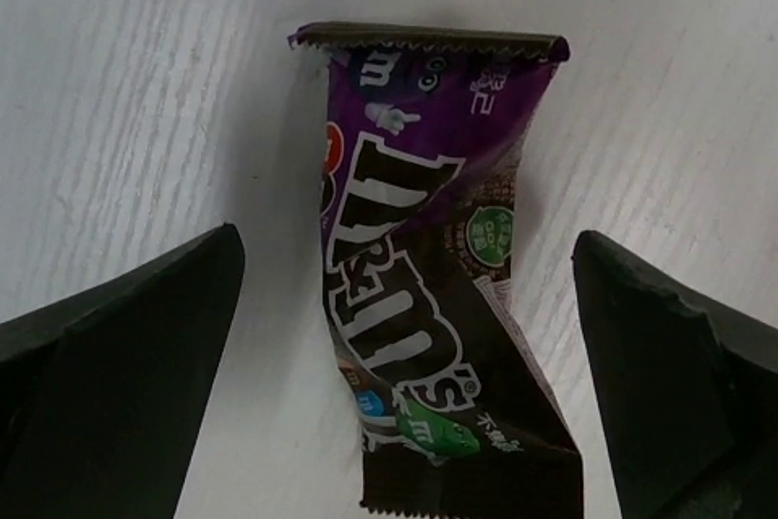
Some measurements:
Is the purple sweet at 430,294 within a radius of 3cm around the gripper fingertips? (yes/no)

Yes.

